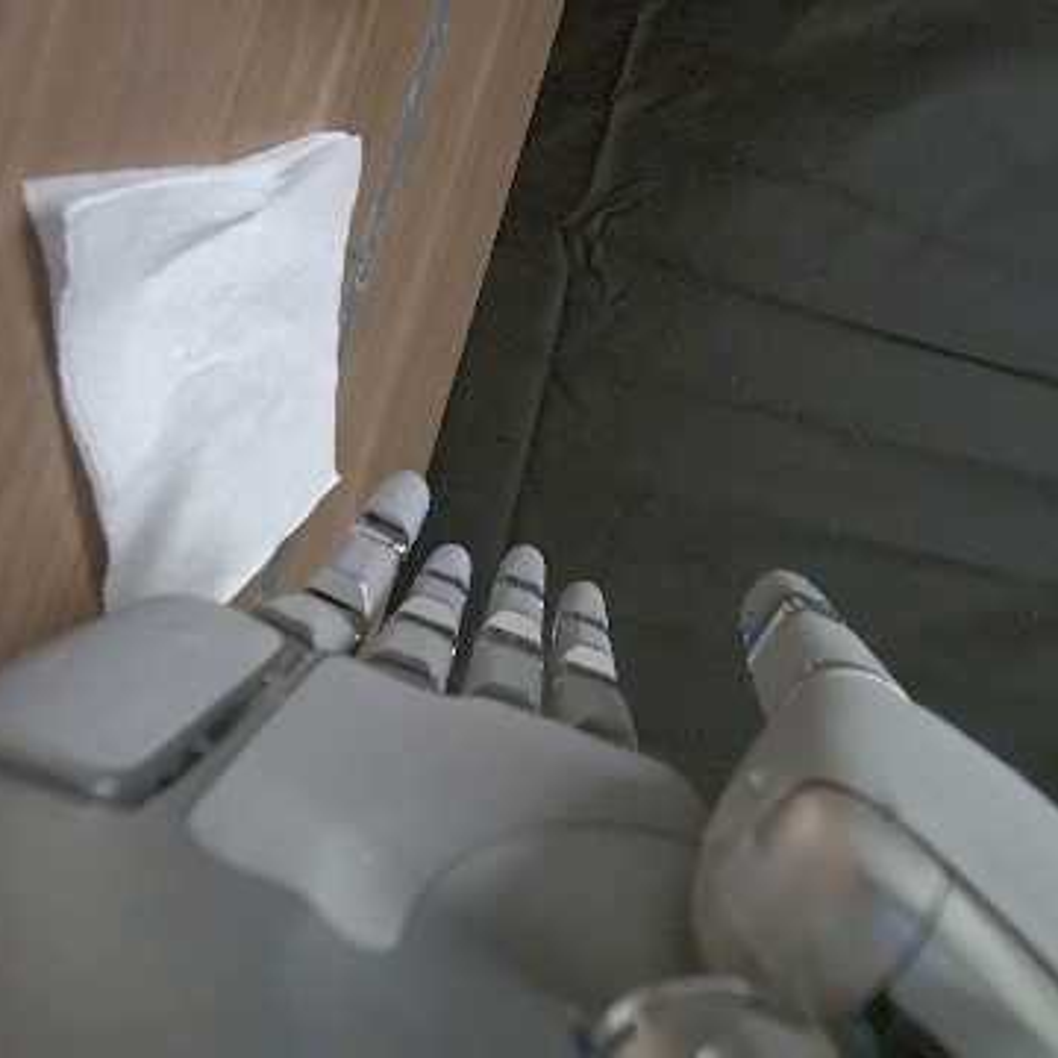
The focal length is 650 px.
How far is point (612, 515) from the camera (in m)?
0.580
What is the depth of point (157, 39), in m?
0.154
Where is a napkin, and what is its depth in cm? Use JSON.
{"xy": [207, 339], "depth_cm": 20.1}
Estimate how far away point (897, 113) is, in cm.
59.9
